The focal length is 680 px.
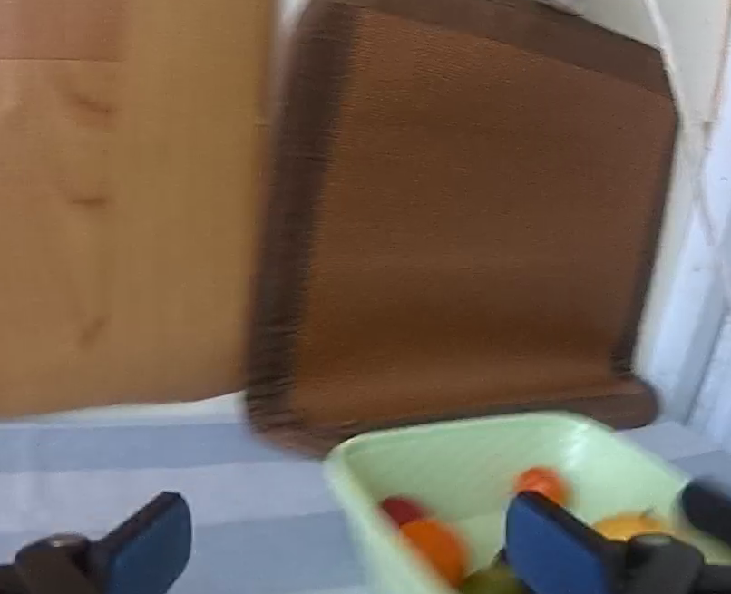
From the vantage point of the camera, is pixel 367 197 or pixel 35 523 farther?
pixel 367 197

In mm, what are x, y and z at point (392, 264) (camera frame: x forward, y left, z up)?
(460, -18, 22)

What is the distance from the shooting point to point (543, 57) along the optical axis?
1.463ft

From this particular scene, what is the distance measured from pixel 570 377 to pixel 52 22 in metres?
0.487

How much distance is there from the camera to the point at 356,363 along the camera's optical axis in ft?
1.558

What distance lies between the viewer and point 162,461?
0.375 meters

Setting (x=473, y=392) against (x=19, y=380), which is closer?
(x=19, y=380)

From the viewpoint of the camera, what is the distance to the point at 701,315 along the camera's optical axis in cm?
61.6

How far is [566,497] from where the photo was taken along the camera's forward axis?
14.26 inches

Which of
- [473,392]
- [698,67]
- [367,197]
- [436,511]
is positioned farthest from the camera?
[698,67]

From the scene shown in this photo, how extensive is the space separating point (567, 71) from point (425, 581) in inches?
14.97

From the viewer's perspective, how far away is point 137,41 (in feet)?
1.151

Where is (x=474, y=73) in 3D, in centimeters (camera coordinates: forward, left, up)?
(42.6, -7.2, 14.8)

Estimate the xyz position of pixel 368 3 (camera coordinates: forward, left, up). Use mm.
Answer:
(376, -2, 175)

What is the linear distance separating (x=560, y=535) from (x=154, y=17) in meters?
0.348

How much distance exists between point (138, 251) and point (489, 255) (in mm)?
249

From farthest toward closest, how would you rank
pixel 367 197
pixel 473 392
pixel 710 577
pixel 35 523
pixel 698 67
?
pixel 698 67, pixel 473 392, pixel 367 197, pixel 35 523, pixel 710 577

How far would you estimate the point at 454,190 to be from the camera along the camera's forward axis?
0.459 metres

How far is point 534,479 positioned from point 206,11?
0.325m

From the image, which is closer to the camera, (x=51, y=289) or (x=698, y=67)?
(x=51, y=289)

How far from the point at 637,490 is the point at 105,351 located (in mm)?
327

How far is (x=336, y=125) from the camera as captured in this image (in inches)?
15.81

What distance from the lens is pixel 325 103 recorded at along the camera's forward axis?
1.286 feet
